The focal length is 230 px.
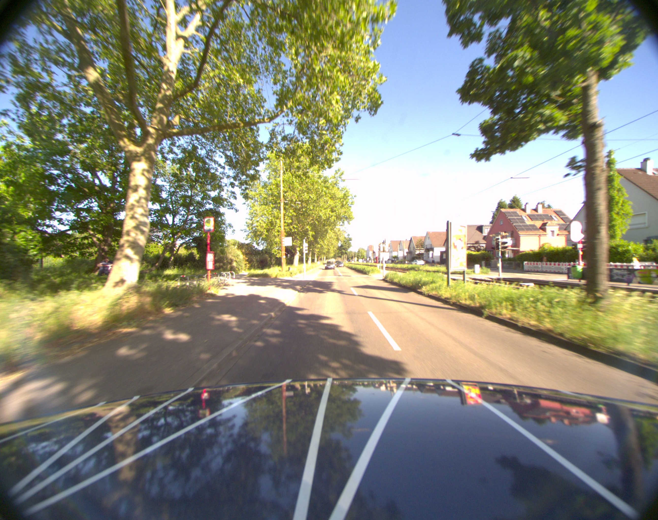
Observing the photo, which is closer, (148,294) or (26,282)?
(148,294)

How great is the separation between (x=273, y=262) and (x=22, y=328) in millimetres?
36002

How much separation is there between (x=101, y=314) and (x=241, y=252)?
20.7 meters

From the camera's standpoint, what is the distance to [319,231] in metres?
33.4

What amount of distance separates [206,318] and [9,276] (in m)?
7.22

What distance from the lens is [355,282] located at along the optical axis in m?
17.9

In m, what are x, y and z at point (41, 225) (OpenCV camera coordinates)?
(-15.77, -2.04, 12.60)

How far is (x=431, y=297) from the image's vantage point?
9360 millimetres

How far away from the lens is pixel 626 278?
11.3 meters

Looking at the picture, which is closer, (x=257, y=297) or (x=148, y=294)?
(x=148, y=294)

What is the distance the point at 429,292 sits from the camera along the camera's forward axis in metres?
10.2

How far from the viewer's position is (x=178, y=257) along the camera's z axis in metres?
22.2

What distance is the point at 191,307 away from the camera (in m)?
7.56

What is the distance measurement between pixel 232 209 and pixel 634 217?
37607 mm

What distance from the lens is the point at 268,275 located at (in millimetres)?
19731

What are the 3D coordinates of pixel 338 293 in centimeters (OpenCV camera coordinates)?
(40, 156, 1173)

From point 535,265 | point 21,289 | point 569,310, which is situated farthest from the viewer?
point 535,265

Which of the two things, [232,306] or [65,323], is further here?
[232,306]

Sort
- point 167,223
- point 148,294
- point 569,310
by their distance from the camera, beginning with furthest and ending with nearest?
point 167,223 → point 148,294 → point 569,310

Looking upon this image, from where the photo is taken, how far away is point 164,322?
597 centimetres

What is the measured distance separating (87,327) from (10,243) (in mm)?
7354

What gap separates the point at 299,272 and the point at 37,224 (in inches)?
756

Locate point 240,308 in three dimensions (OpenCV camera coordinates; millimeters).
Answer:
(-3001, 1545, 7734)
